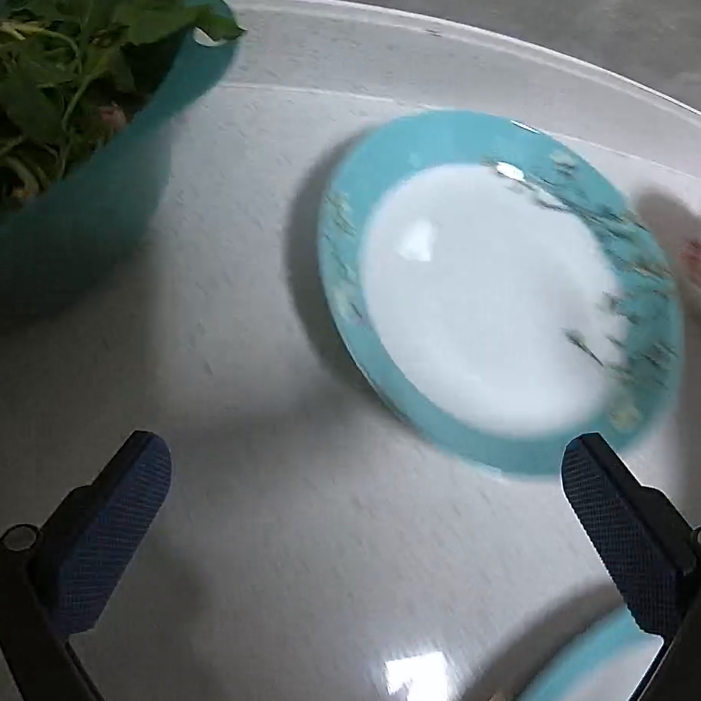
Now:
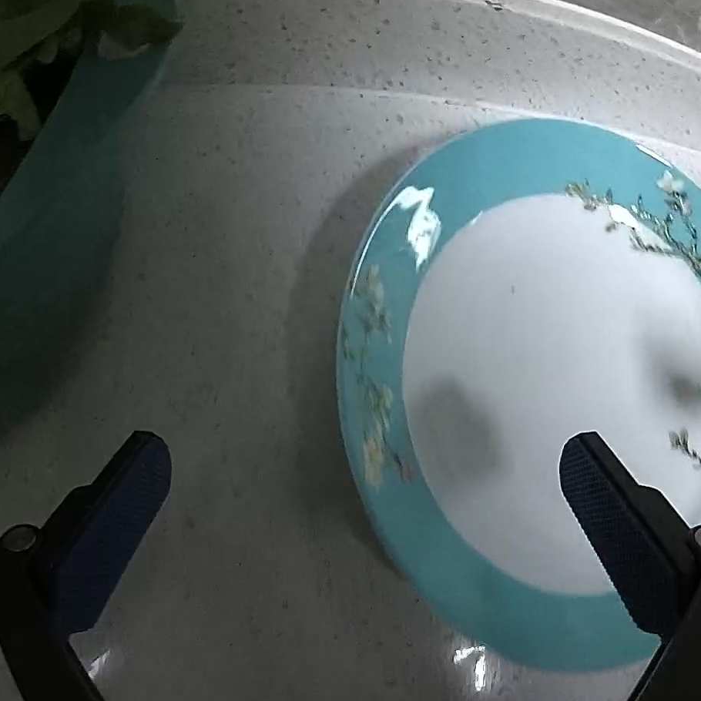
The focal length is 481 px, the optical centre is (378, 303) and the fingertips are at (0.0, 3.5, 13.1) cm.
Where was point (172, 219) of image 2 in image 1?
[199, 168]
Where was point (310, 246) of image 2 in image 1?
[299, 193]
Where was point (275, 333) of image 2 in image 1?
[273, 246]
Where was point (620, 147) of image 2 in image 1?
[527, 134]
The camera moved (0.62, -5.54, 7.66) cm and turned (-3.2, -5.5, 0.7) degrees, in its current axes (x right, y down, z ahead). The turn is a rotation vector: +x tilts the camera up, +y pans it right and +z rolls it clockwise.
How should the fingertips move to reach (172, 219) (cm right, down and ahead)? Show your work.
In image 1: (199, 168)
Lens distortion: large, but it has little effect on this depth
Corrected for the turn = (199, 168) rotated by (3.2, 5.5, -0.7) degrees = (246, 145)
Disparity in x = 246 - 172 = 74 px
Pixels from centre = 246 - 378 = -132 px
Depth = (focal length × move right - pixels from centre × move ahead) / disparity = (481 × 0.62 - (-132) × 7.66) / 74 = (298.22 - (-1011.12)) / 74 = 1309.34 / 74 = 17.7 cm
Right of the camera ≈ -8.2 cm
Down from the camera ≈ -3.3 cm
Offset = (right, down, depth) - fingertips = (-8.2, -3.3, 17.7) - (0.0, 3.5, 13.1) = (-8.2, -6.8, 4.6) cm
Between the fingers? no
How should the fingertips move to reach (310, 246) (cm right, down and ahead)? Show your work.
In image 1: (299, 193)
Lens distortion: small
Corrected for the turn = (299, 193) rotated by (3.2, 5.5, -0.7) degrees = (344, 166)
Disparity in y = 166 - 246 = -80 px
Pixels from centre = 166 - 303 = -137 px
Depth = (focal length × move down - pixels from centre × move ahead) / disparity = (481 × (-5.54) - (-137) × 7.66) / (-80) = (-2664.74 - (-1049.42)) / (-80) = -1615.32 / (-80) = 20.2 cm
Right of the camera = (x - centre x) × depth / focal length = (310 - 378) × 20.2 / 481 = -2.9 cm
Down from the camera = (y - centre y) × depth / focal length = (246 - 303) × 20.2 / 481 = -2.4 cm
Offset = (right, down, depth) - fingertips = (-2.9, -2.4, 20.2) - (0.0, 3.5, 13.1) = (-2.9, -5.9, 7.1) cm
Between the fingers? no
